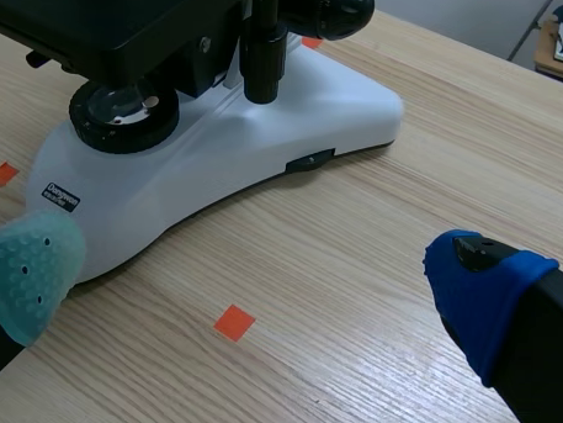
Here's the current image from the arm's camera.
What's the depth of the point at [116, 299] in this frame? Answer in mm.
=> Roughly 309mm from the viewpoint.
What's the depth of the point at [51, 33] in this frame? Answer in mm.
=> Roughly 174mm from the viewpoint.
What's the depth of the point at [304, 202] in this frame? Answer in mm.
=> Roughly 366mm from the viewpoint.
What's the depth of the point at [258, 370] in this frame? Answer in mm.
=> Roughly 287mm from the viewpoint.
